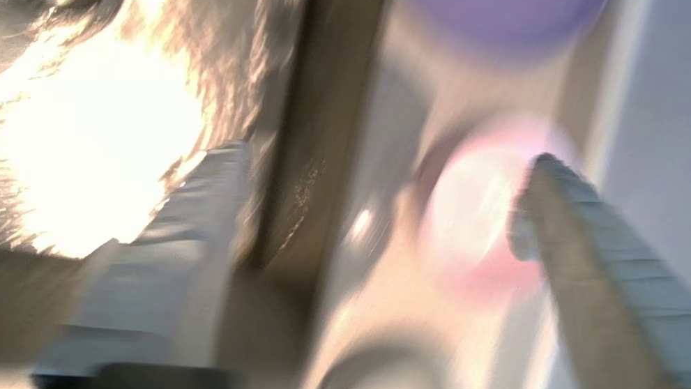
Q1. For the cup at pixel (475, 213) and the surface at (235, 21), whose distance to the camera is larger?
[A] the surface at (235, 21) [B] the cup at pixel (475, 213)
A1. [A] the surface at (235, 21)

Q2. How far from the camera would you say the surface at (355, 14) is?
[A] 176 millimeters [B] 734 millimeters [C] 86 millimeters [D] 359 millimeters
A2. [D] 359 millimeters

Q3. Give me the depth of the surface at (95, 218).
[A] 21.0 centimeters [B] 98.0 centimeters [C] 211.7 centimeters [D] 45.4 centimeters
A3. [D] 45.4 centimeters

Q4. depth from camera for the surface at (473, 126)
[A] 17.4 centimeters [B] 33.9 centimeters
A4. [B] 33.9 centimeters

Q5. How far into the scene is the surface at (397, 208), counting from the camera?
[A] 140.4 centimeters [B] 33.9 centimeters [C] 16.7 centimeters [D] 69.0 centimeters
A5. [B] 33.9 centimeters

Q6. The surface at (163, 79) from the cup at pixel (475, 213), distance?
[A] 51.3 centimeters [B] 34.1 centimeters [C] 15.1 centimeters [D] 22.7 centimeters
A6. [B] 34.1 centimeters

